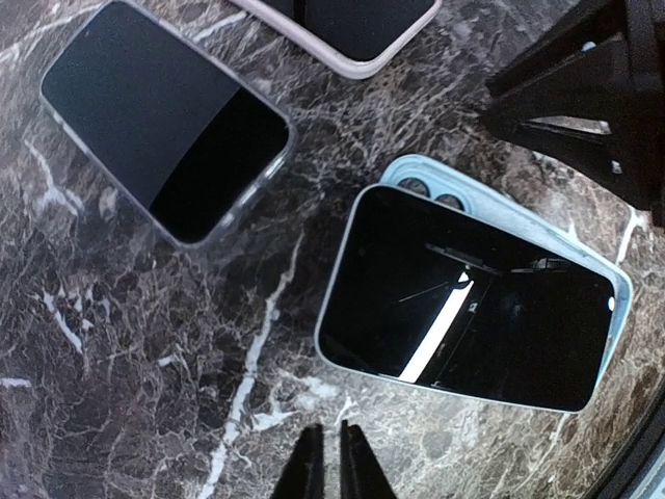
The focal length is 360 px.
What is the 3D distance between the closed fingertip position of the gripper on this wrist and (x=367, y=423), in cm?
6.7

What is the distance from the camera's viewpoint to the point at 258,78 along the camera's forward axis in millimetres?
154

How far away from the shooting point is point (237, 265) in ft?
0.501

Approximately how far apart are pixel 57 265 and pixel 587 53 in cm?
24.4

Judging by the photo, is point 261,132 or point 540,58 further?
point 261,132

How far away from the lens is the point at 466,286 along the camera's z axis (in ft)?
0.450

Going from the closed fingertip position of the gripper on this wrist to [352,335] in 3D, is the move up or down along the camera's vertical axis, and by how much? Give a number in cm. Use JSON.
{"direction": "up", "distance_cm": 2.3}

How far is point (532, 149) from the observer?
13.0 cm

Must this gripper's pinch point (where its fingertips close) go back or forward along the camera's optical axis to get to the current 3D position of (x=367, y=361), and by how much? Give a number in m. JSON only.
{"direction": "forward", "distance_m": 0.039}

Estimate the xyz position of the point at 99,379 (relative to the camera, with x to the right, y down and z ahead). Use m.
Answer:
(-0.117, 0.067, 0.152)

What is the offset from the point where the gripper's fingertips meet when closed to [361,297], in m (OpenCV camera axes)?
(0.011, -0.037, 0.038)

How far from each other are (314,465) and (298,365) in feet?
0.274

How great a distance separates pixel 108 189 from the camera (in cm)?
15.3

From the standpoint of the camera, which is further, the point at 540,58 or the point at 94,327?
the point at 94,327

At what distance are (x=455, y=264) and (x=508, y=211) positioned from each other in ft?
0.138

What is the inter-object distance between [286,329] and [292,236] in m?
0.040

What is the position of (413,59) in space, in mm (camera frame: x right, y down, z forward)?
(43, -94, 154)

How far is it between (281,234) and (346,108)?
0.064 metres

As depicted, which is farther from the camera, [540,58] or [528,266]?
[528,266]

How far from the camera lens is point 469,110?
0.154 meters

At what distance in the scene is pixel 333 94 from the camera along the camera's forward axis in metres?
0.154

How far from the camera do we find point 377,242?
132 millimetres

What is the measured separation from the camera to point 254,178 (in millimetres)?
143

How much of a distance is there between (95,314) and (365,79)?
17.5cm

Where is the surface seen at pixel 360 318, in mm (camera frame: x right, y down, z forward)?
(13, 25, 130)
